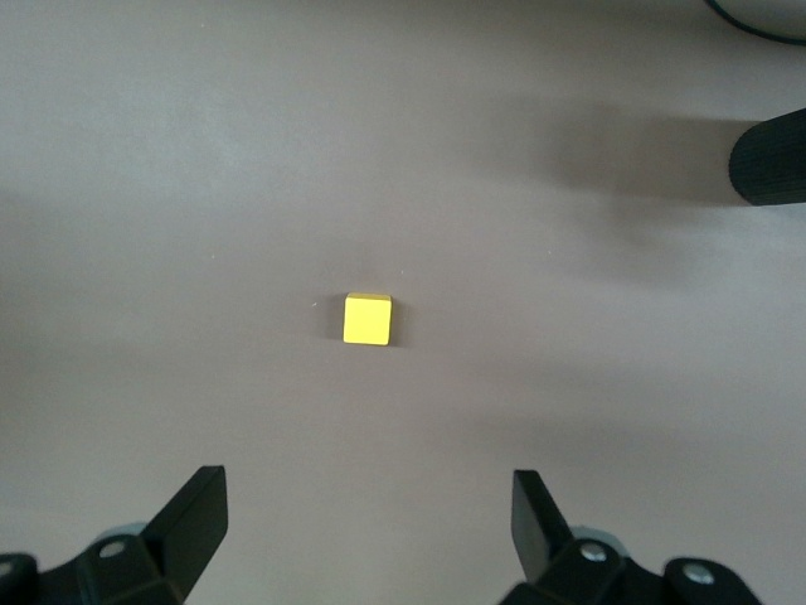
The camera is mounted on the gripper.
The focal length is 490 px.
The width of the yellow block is 4.8 centimeters.
